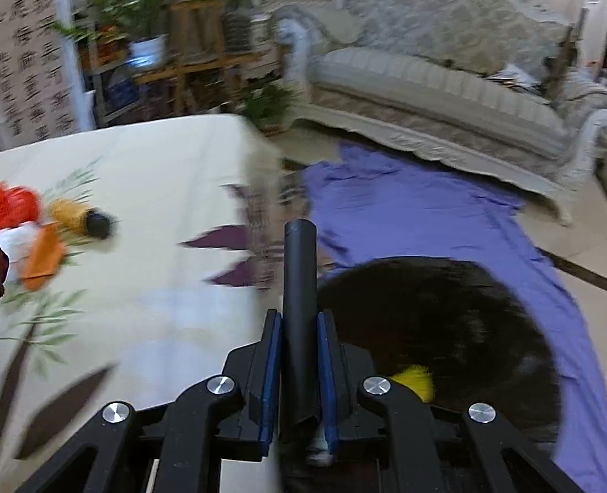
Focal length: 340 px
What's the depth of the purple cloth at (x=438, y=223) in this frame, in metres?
1.26 meters
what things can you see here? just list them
table, sofa, cloth, black round surface, plants, gripper, black cylinder
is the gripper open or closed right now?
closed around a black cylinder
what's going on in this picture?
a gripper holds up a black cylinder in a living room, with a leaf-patterned table on the left and a sofa behind a purple cloth on the floor.
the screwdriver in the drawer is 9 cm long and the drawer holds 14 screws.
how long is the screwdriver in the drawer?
the screwdriver is 9 cm long.
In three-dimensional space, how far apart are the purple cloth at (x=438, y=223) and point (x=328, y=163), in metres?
0.58 meters
